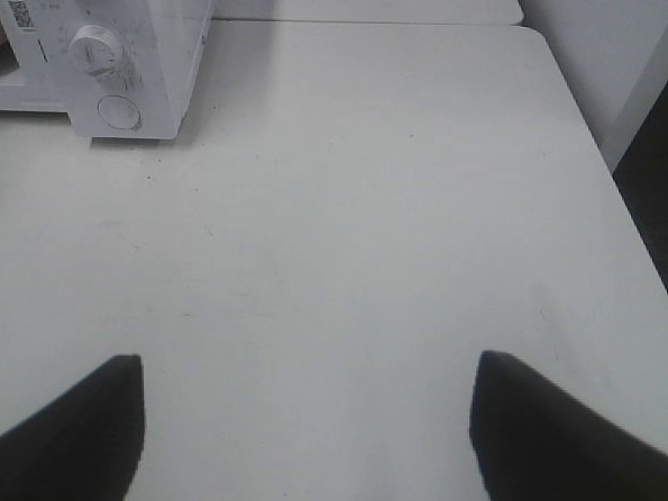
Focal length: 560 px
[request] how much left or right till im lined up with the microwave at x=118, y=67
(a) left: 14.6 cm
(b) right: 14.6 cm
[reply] a
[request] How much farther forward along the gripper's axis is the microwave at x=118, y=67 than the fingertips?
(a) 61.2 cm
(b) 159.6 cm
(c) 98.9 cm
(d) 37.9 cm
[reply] d
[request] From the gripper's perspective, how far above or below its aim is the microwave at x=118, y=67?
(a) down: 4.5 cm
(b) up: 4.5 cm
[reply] b
